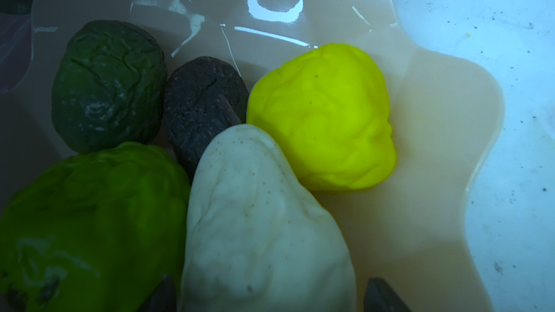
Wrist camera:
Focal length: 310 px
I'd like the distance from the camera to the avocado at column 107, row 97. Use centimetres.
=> It's 14.1 cm away.
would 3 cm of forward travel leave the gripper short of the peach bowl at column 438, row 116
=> Yes.
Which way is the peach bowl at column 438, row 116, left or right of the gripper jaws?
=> I'm going with right.
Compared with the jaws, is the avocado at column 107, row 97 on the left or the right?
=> Left, as far as I can tell.
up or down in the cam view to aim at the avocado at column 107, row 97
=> Direction: up.
